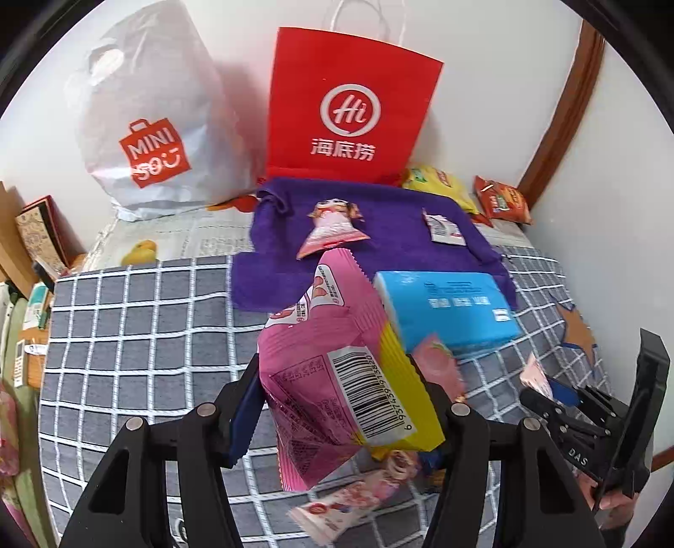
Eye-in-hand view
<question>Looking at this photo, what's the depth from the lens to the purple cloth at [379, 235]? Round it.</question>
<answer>Maybe 36 centimetres.</answer>
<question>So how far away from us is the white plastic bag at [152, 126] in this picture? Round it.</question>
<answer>21 centimetres, roughly.</answer>
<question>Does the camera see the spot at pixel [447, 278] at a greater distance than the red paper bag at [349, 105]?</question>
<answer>No.</answer>
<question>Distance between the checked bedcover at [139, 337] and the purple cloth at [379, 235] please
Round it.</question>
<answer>About 33 centimetres.</answer>
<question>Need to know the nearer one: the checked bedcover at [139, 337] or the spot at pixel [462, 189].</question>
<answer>The closer one is the checked bedcover at [139, 337].</answer>
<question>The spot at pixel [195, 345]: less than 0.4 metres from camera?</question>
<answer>Yes.</answer>
